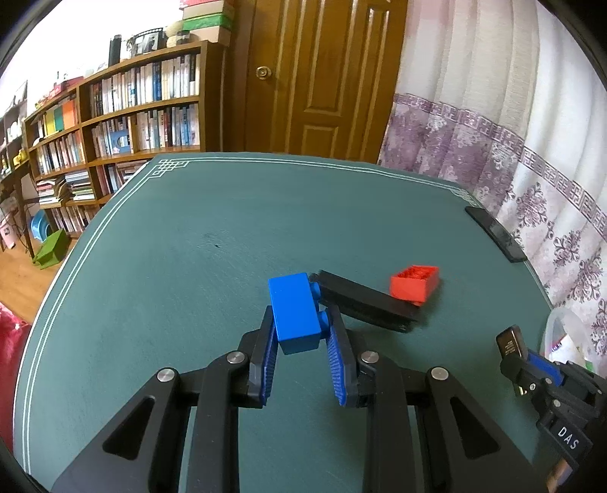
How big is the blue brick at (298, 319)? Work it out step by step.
Actual span ~ 3.8 cm
Opposite edges: (291, 275), (304, 351)
Apparent span = sqrt((304 - 291)**2 + (351 - 275)**2) = 77 px
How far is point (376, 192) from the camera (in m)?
0.38
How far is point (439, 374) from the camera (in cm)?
6.1
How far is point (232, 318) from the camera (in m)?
0.18
